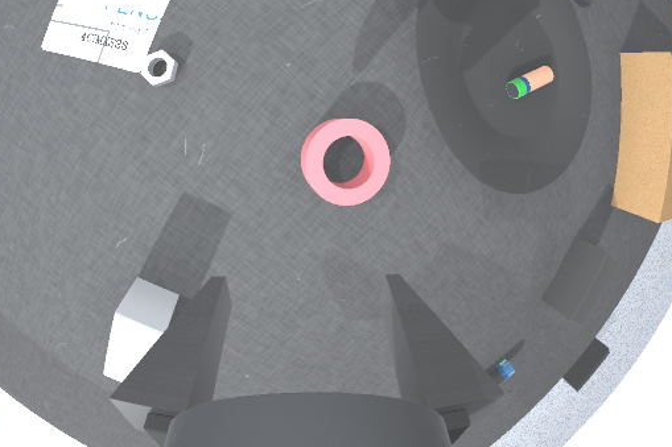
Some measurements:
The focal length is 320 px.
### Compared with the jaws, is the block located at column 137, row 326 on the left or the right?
I'd say left.

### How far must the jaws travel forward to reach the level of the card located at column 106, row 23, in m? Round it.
Roughly 0.10 meters.

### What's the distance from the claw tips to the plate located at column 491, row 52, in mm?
It measures 219 millimeters.

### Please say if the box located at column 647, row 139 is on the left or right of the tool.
Right for the box located at column 647, row 139.

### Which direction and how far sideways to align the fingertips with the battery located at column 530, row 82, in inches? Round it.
Should be 7 inches to the right.

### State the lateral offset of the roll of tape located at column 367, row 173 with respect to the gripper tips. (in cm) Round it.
4 centimeters to the right to line up with the roll of tape located at column 367, row 173.

